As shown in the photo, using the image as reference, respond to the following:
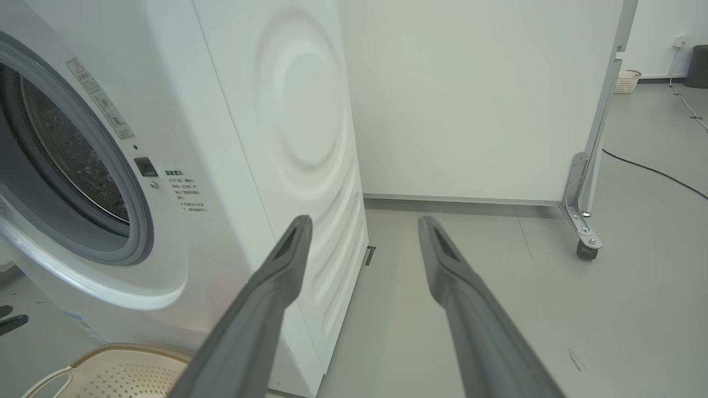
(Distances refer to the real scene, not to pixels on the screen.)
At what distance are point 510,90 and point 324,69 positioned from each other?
0.520 metres

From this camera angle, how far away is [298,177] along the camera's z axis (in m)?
0.412

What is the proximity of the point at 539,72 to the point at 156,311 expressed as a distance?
0.974 metres

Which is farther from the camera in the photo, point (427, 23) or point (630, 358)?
point (427, 23)

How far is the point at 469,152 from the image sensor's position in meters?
0.813

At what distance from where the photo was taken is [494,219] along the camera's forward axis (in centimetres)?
91.5

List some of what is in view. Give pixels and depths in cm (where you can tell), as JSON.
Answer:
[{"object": "dark cable", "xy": [653, 171]}, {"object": "small wheel", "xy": [586, 250], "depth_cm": 69.9}, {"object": "white partition", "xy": [470, 100], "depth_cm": 73.5}]

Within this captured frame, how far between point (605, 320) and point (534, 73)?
611 mm

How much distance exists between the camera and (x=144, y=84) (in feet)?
0.715

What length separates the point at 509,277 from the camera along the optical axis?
28.05 inches

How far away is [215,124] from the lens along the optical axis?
25.6 cm

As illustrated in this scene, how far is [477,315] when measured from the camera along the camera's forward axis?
67mm

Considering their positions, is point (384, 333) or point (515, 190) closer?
point (384, 333)

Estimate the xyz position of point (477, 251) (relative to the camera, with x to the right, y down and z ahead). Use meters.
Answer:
(0.387, 0.100, 0.807)

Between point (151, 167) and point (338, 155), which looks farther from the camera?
point (338, 155)

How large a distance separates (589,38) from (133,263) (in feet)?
3.393

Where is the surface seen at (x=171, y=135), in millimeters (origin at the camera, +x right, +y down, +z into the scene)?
(-156, -73, 239)

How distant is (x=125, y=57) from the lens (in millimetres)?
209
